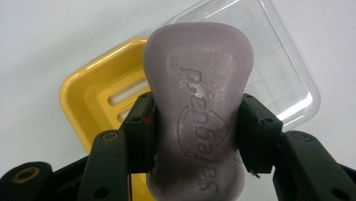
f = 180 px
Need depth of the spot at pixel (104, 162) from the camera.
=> Roughly 5.5 centimetres.
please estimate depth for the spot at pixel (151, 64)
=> Roughly 7.2 centimetres.
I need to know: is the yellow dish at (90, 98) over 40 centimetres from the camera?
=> No.
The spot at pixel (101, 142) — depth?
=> Roughly 6.5 centimetres.
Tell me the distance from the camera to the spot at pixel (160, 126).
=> Roughly 7.8 centimetres.
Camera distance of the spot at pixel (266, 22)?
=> Roughly 16.5 centimetres.
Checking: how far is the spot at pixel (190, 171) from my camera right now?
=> Roughly 7.2 centimetres.
